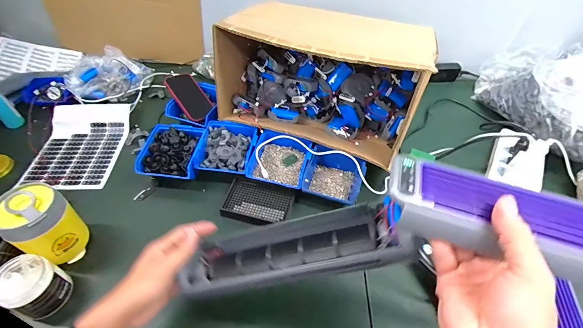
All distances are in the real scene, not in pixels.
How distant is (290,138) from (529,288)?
496mm

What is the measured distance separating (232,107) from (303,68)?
0.696ft

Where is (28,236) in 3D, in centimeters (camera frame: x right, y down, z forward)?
(-40.2, 11.0, 44.2)

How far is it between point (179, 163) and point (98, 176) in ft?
0.656

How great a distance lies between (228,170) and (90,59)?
1.677 feet

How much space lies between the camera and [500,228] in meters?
0.256

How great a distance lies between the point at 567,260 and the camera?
0.875 feet

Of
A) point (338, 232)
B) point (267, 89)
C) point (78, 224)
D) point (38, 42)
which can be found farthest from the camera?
point (38, 42)

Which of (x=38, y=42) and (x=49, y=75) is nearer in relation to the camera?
(x=49, y=75)

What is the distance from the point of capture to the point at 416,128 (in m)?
0.808

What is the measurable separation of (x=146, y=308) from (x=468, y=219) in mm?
385

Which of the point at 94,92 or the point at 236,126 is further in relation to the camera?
the point at 94,92

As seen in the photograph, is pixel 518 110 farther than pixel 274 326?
Yes

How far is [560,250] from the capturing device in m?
0.267

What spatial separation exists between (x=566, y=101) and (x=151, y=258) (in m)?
0.878

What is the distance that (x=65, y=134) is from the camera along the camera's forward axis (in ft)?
2.412

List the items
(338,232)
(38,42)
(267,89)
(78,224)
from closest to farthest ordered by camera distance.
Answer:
(338,232) → (78,224) → (267,89) → (38,42)

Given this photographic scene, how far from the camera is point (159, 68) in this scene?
950 millimetres

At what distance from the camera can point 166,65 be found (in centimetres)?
96.3

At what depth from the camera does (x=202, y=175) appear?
650 millimetres

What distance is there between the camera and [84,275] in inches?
20.86

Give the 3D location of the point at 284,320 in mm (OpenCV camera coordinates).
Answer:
(-12, 259, 501)

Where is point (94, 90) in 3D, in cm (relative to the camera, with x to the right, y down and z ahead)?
(-53.7, -19.9, 78.5)
